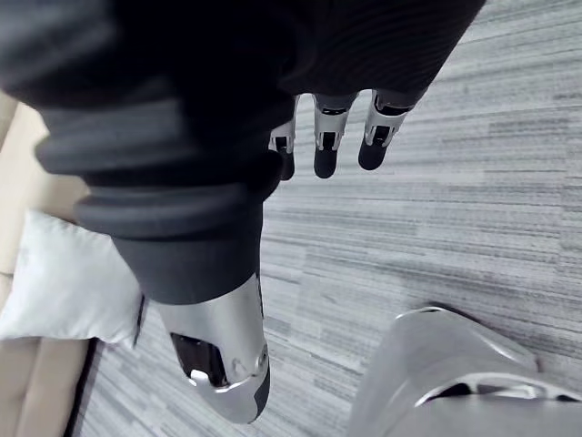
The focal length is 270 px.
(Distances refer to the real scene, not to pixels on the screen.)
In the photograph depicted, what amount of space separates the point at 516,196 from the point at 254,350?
0.62 meters

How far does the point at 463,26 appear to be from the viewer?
69 millimetres

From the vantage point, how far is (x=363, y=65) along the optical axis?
69 millimetres

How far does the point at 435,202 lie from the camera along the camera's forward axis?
1.877 feet

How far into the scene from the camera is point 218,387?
7.4 centimetres

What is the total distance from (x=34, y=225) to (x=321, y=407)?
40.14 inches

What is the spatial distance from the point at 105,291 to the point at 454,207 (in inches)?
41.56

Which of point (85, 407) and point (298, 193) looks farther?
point (85, 407)

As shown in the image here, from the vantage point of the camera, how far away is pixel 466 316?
50.1 centimetres

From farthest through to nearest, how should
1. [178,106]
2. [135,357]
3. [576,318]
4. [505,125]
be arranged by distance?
[135,357], [505,125], [576,318], [178,106]

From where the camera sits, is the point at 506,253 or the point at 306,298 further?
the point at 306,298

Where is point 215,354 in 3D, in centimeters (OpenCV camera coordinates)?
(-1.8, 3.3, 7.1)

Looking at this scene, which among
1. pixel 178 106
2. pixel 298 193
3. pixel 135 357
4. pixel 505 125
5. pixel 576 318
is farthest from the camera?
pixel 135 357

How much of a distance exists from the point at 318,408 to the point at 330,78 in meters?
0.69

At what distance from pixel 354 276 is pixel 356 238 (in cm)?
8.7

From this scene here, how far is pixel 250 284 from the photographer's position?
0.07m

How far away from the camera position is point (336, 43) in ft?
0.20

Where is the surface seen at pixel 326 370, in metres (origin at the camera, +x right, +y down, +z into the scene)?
(0.095, 0.316, 0.612)

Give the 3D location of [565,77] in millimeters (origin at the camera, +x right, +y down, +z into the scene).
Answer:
(528, -282, 499)

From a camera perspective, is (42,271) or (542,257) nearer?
(542,257)

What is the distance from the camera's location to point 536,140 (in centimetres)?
50.6

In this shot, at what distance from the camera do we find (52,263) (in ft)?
2.83

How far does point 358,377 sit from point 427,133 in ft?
1.80
